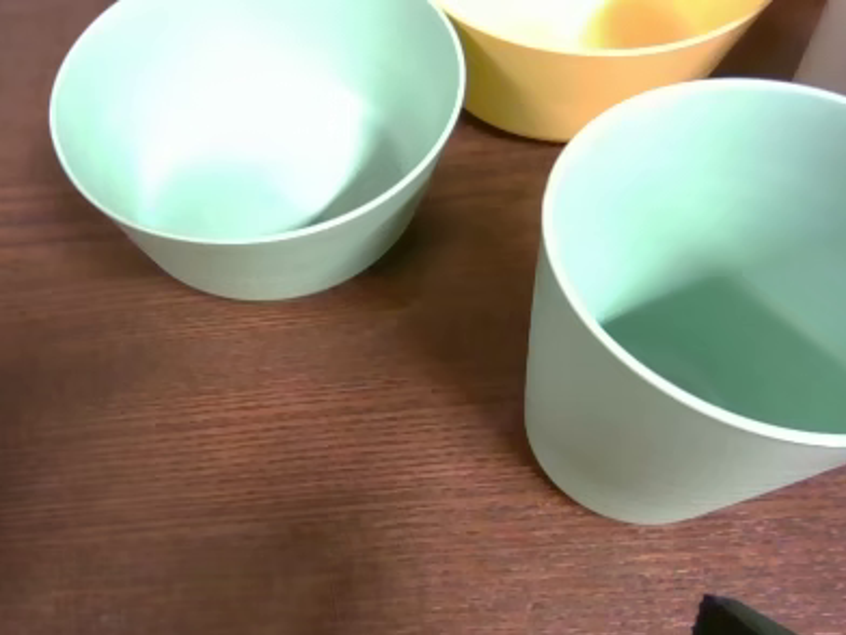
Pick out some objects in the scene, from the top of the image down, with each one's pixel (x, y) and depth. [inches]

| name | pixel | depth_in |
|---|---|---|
| yellow bowl | [542, 70] | 8.0 |
| light green cup | [255, 150] | 9.7 |

